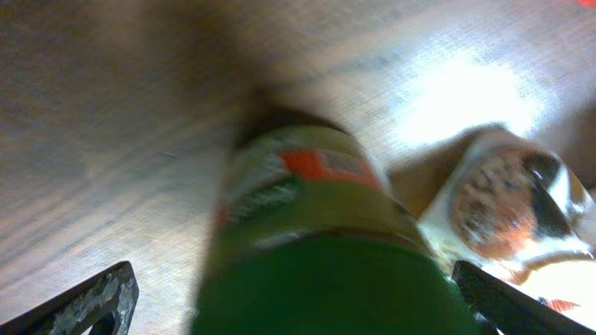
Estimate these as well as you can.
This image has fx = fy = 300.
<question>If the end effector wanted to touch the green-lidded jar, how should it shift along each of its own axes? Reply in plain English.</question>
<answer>Getting the fingertips onto the green-lidded jar requires moving 0.5 centimetres right, 3.0 centimetres up and 2.9 centimetres back.</answer>
